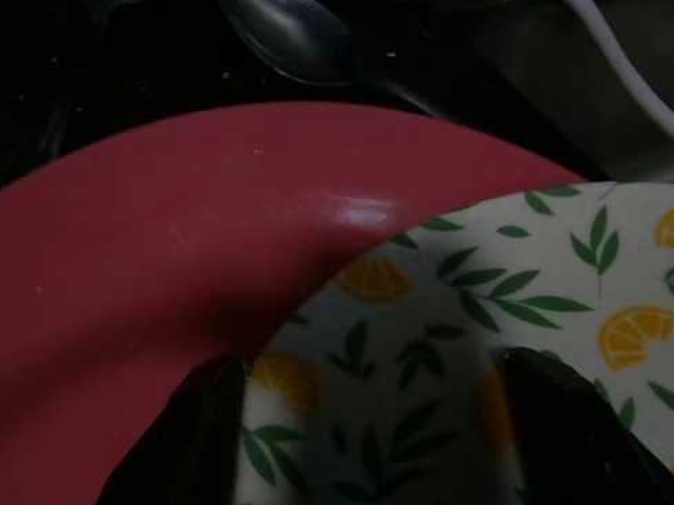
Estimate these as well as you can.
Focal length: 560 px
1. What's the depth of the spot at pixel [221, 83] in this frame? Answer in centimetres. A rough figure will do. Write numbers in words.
Twenty centimetres.
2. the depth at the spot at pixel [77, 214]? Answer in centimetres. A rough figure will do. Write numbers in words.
Thirteen centimetres.
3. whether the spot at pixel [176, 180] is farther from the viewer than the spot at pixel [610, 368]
Yes.
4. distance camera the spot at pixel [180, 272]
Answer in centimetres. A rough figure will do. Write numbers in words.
Thirteen centimetres.
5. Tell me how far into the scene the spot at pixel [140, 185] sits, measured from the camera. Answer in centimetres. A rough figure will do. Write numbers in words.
Thirteen centimetres.
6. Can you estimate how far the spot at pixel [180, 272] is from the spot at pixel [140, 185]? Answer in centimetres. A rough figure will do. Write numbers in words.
Two centimetres.
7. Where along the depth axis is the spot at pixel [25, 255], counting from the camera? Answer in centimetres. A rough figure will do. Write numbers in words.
Twelve centimetres.
